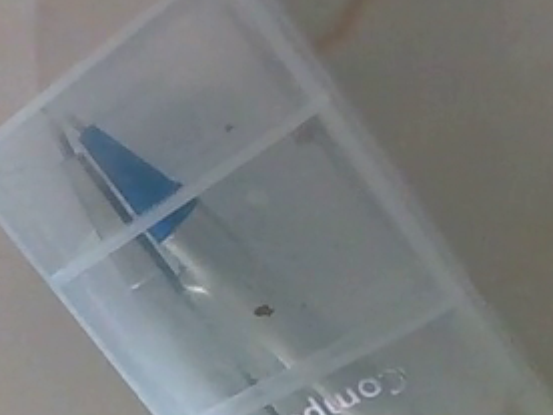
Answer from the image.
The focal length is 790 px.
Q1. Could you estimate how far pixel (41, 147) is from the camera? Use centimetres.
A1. 10.6 centimetres, roughly.

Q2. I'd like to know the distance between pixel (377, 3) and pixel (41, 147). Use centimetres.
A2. The distance is about 4.8 centimetres.

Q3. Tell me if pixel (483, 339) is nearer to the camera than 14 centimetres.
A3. yes

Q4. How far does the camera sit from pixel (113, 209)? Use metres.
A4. That's 0.106 metres.

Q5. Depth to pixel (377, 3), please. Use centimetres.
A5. 9.5 centimetres, roughly.

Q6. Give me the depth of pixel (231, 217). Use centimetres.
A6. 10.6 centimetres, roughly.

